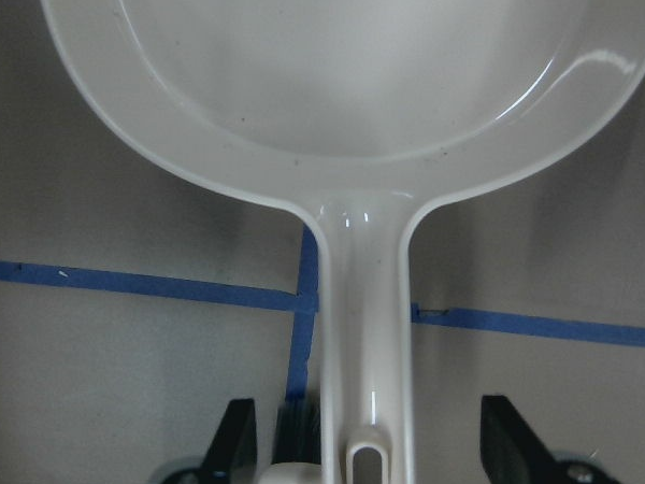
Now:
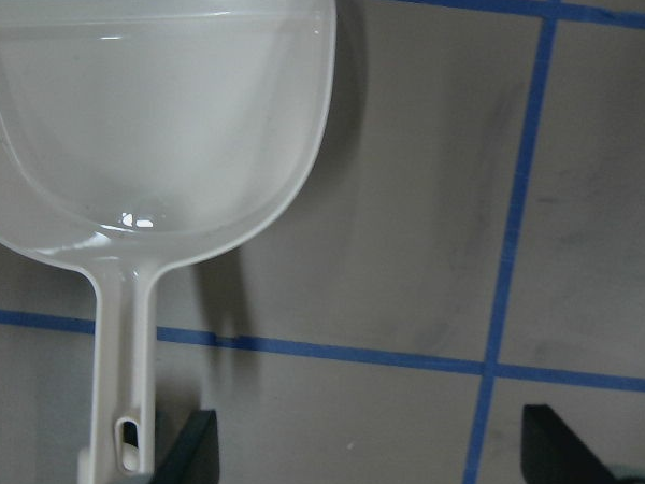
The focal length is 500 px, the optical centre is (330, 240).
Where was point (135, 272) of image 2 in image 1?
[372, 213]
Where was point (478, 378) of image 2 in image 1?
out of view
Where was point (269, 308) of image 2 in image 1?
[498, 269]
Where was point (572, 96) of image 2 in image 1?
out of view
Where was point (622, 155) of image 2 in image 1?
out of view
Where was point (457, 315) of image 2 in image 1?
out of view
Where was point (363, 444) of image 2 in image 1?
[611, 454]
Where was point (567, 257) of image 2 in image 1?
out of view
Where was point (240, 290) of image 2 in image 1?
[459, 244]
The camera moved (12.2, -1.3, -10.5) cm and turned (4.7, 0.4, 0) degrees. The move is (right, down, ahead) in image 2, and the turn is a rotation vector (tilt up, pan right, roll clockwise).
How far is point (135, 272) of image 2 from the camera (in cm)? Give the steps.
Match in image 1: (372, 213)
Lens distortion: small
With the camera's turn undone = (372, 213) rotated by (-4.7, -0.4, 0) degrees = (368, 254)
Shift in x = 368 - 135 = 233 px
Pixels from centre = 368 - 330 = 38 px
Depth = (focal length * move right - pixels from centre * move ahead) / shift = (500 * 12.2 - 38 * (-10.5)) / 233 = (6100 - (-399)) / 233 = 6499 / 233 = 27.9 cm
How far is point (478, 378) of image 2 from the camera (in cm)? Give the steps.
Match in image 1: out of view, so can't triangulate
Depth: about 35.0 cm
